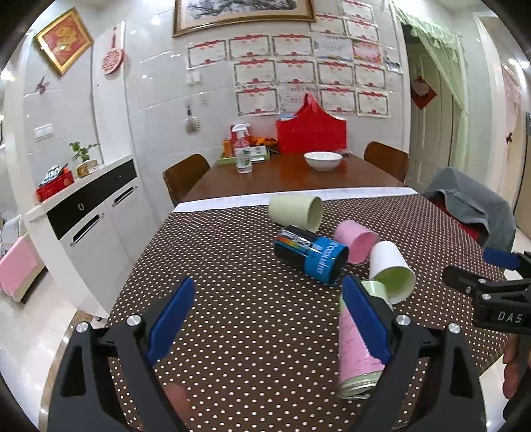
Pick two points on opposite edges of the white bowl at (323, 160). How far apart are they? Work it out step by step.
Real span ≈ 15.0 cm
Edge pixels: (305, 161), (341, 161)
Span in pixels = 341 − 305 = 36 px
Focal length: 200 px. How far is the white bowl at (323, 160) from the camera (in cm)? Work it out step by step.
Depth = focal length × real span / span in pixels = 200 × 15.0 / 36 = 83.3 cm
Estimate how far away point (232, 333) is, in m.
0.244
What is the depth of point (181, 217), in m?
0.557
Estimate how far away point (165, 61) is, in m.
0.954
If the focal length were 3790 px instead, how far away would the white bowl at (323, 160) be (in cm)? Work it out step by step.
Depth = focal length × real span / span in pixels = 3790 × 15.0 / 36 = 1579.2 cm
